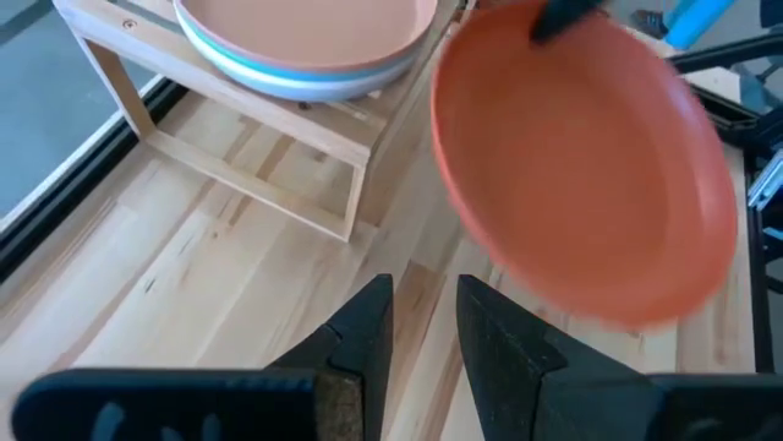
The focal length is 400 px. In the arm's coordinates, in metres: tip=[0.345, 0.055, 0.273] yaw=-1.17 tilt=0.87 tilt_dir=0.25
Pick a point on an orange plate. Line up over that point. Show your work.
Orange plate: at (580, 153)
Spot straight below the gripper: (354, 398)
Offset right in the picture ≈ 0.119 m
Offset up in the picture ≈ 0.121 m
Picture right, in the arm's axes = (cos(yaw), sin(yaw)) = (cos(-1.17), sin(-1.17)) = (0.390, -0.921)
Picture up, in the arm's axes = (-sin(yaw), cos(yaw)) = (0.921, 0.390)
Move = offset right × picture right + offset up × picture up = 0.119 × (0.390, -0.921) + 0.121 × (0.921, 0.390) = (0.158, -0.062) m
Target = tip + move = (0.345, 0.055) + (0.158, -0.062) = (0.503, -0.007) m
Length of the move = √(0.158² + (-0.062)²) = 0.170 m
Lined up before moving (within 0.02 m)? 0.170 ≥ 0.02, so no
